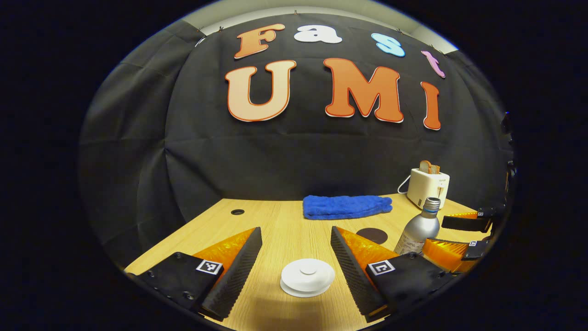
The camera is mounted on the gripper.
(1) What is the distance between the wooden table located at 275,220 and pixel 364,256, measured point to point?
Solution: approx 0.450 m
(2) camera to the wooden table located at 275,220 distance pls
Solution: It's roughly 0.494 m from the lens.
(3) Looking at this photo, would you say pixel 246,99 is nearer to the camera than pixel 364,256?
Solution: nope
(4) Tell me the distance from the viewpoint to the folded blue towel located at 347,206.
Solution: Somewhere near 0.535 m.
